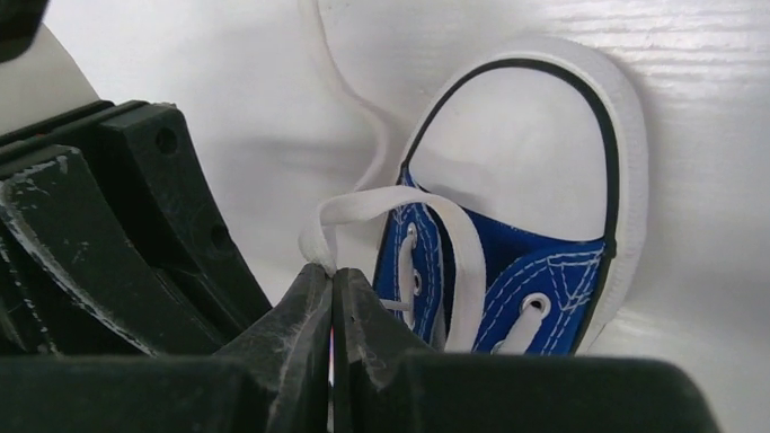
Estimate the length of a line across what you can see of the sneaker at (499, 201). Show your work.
Real size ≈ 8.9 cm
Edge pixels: (423, 121), (610, 318)
Size in the image = √((610 − 423)² + (318 − 121)²) = 272 px
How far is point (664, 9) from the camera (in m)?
0.147
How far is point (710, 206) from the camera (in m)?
0.148
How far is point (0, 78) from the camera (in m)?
0.125
